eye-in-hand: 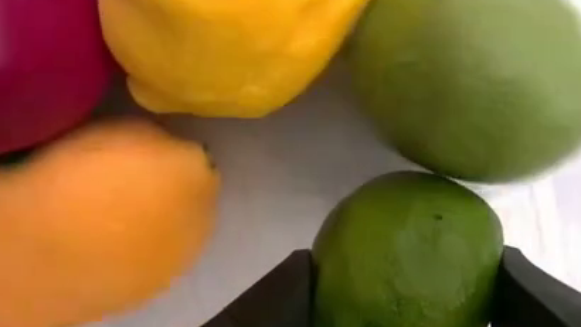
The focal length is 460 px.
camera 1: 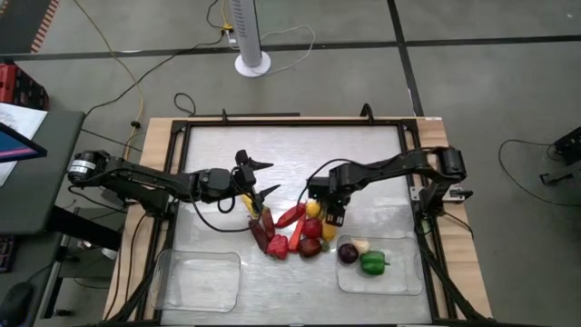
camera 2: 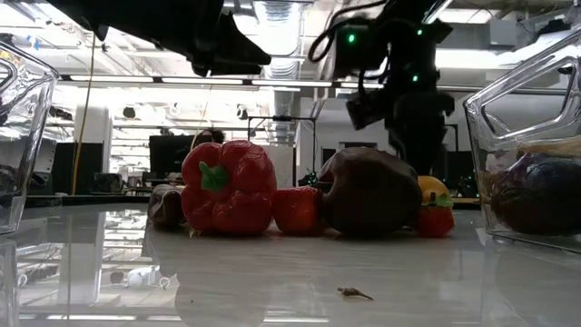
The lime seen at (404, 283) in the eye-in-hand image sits 8.6 cm from the camera.
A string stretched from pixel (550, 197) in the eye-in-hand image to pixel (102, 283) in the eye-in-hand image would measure 13.2 cm.
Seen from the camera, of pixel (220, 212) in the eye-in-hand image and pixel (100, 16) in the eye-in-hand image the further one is pixel (220, 212) in the eye-in-hand image.
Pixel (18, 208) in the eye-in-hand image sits 11.0 cm from the camera.
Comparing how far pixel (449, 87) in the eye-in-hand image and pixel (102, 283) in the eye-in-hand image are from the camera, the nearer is pixel (449, 87) in the eye-in-hand image.
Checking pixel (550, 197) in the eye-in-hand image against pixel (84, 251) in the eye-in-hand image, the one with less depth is pixel (84, 251) in the eye-in-hand image.
